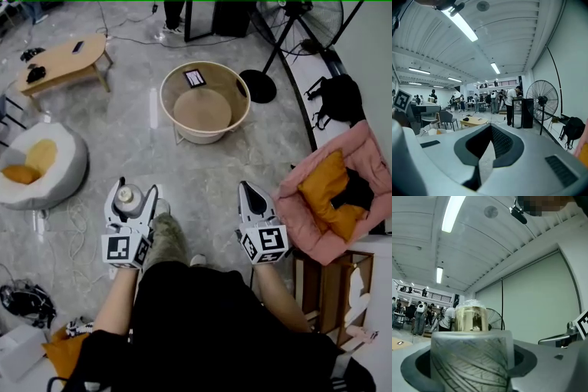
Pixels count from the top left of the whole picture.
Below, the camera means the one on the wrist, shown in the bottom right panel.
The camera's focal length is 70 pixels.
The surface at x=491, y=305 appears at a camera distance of 256 cm.
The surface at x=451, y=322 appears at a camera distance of 153 cm.
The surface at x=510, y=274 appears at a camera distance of 219 cm.
